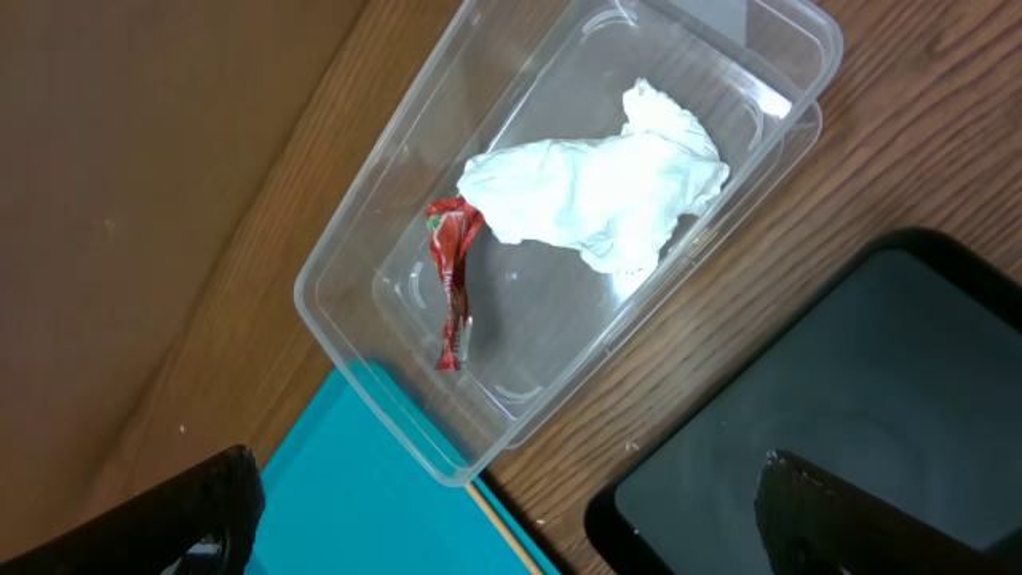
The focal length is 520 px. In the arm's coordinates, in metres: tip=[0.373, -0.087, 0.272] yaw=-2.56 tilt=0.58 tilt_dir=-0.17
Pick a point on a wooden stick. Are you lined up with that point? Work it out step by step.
Wooden stick: pixel (516, 545)
Where the gripper would land: (687, 321)
Error right in the picture ≈ -0.123 m
Error up in the picture ≈ -0.186 m
Picture right, in the arm's axes = (cos(yaw), sin(yaw)) = (cos(-2.56), sin(-2.56)) = (-0.836, -0.549)
Picture up, in the arm's axes = (-sin(yaw), cos(yaw)) = (0.549, -0.836)
Move = error right · picture right + error up · picture up = -0.123 · (-0.836, -0.549) + (-0.186) · (0.549, -0.836) = (0.001, 0.223) m
New position = tip + move = (0.373, -0.087) + (0.001, 0.223) = (0.374, 0.136) m
Length of the move = √(0.001² + 0.223²) = 0.223 m
Lined up (within 0.02 m)? 0.223 ≥ 0.02, so no
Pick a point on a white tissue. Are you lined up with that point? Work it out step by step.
White tissue: pixel (591, 197)
Where the gripper would land: (687, 321)
Error right in the picture ≈ -0.057 m
Error up in the picture ≈ 0.082 m
Picture right, in the arm's axes = (cos(yaw), sin(yaw)) = (cos(-2.56), sin(-2.56)) = (-0.836, -0.549)
Picture up, in the arm's axes = (-sin(yaw), cos(yaw)) = (0.549, -0.836)
Move = error right · picture right + error up · picture up = -0.057 · (-0.836, -0.549) + 0.082 · (0.549, -0.836) = (0.093, -0.037) m
New position = tip + move = (0.373, -0.087) + (0.093, -0.037) = (0.466, -0.124) m
Length of the move = √(0.093² + (-0.037)²) = 0.100 m
Lined up (within 0.02 m)? 0.100 ≥ 0.02, so no
